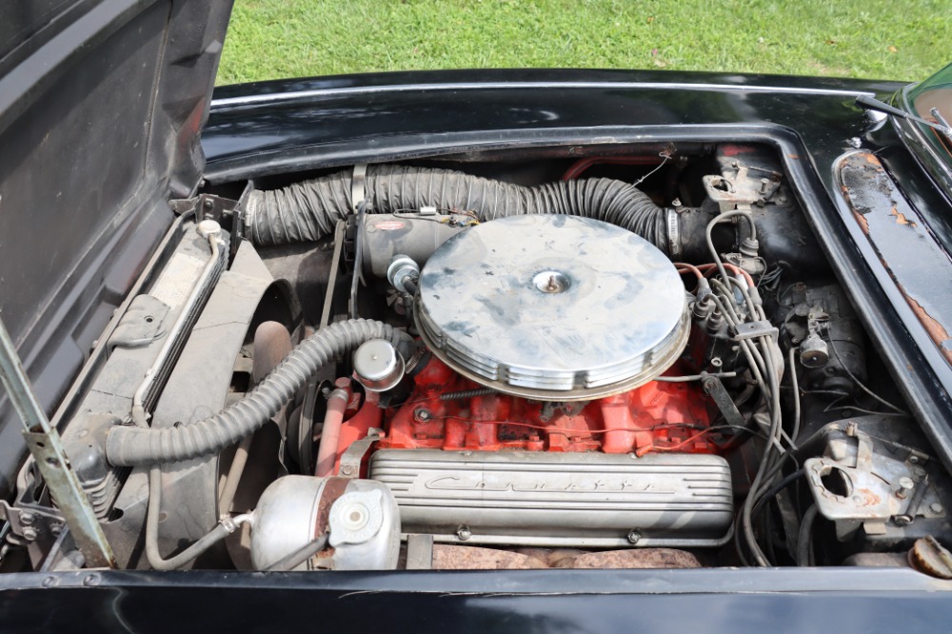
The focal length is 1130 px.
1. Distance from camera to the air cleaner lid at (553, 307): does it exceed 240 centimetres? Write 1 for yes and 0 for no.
0
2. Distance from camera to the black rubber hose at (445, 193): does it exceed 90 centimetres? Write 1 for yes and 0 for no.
1
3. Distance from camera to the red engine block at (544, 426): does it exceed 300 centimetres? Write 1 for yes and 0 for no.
0
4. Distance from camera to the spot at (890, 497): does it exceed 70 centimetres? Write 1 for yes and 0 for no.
1
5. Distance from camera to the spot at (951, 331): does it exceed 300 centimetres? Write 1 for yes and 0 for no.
0
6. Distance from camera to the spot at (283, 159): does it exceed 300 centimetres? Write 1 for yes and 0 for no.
0
